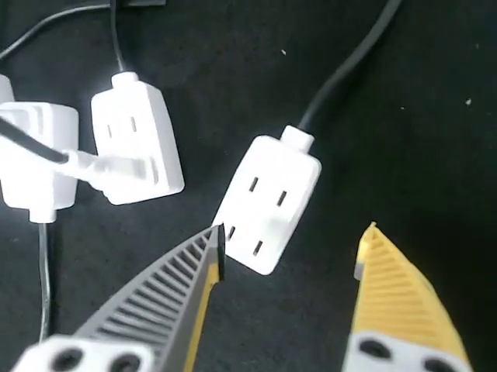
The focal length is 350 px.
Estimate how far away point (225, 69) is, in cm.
15.9
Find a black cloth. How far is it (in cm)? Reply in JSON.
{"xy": [406, 145], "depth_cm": 14.3}
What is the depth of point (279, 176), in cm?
12.6
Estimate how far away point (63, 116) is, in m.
0.163
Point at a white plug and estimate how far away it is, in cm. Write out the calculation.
Location: (276, 174)
Edges: (235, 259), (300, 130)
Size in pixels = sqrt((300 - 235)^2 + (259 - 130)^2) = 144 px
True size: about 5.3 cm
Depth = focal length * true size / size in pixels = 350 * 5.3 / 144 = 12.9 cm
